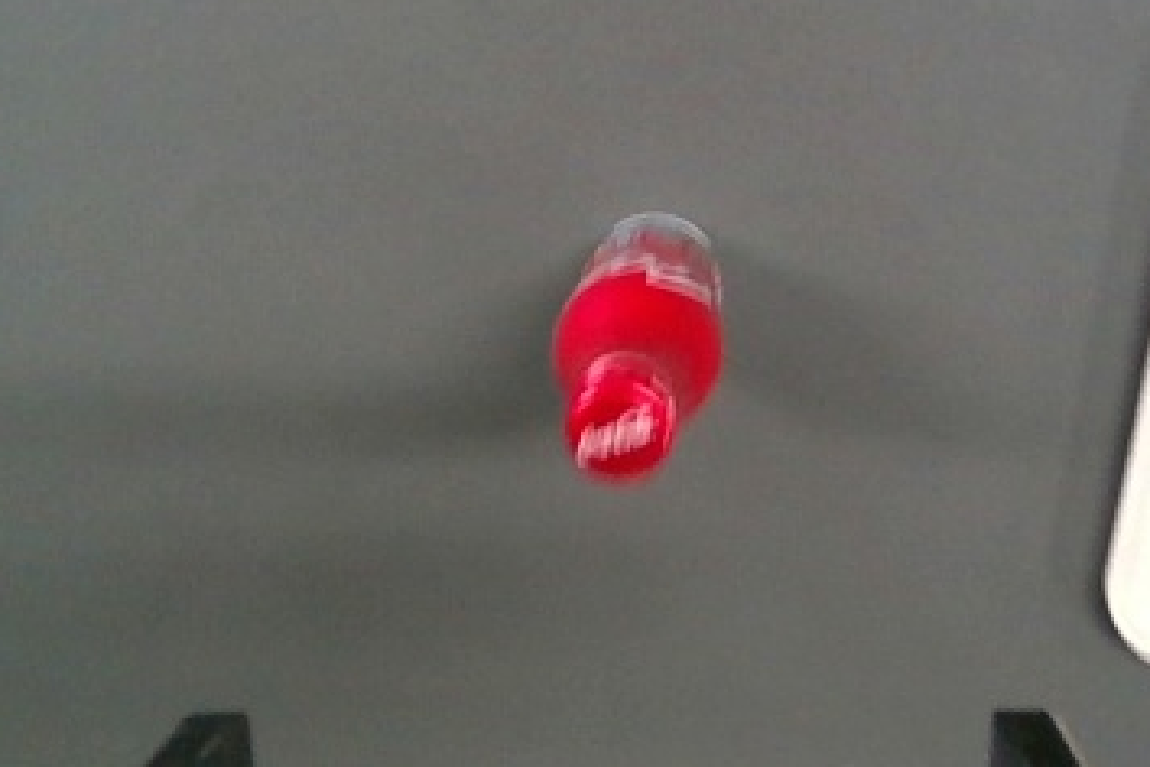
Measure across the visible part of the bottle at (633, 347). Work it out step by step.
Actual size: about 4.5 cm
Edge pixels: (553, 347), (719, 347)
Size in pixels = 719 - 553 = 166 px
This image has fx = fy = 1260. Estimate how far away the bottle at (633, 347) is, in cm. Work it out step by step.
Depth = focal length * actual size / size in pixels = 1260 * 4.5 / 166 = 34.2 cm
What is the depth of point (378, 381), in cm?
47.7
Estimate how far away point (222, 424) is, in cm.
48.2
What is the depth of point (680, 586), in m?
0.494
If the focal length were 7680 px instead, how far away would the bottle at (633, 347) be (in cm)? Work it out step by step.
Depth = focal length * actual size / size in pixels = 7680 * 4.5 / 166 = 208.2 cm
